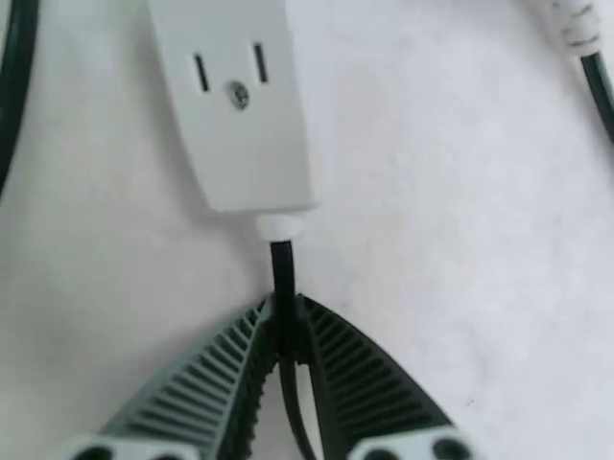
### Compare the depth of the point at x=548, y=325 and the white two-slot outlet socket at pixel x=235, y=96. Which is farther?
the point at x=548, y=325

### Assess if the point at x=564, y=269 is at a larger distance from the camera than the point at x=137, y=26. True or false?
true

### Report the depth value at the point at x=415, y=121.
roughly 11.2 cm

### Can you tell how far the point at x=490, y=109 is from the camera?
roughly 11.2 cm

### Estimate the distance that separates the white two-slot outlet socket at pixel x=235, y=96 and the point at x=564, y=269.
roughly 10.3 cm

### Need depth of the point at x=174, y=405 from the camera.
roughly 8.7 cm

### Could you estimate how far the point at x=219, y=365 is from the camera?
roughly 9.6 cm

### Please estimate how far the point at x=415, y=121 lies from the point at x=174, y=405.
roughly 8.7 cm

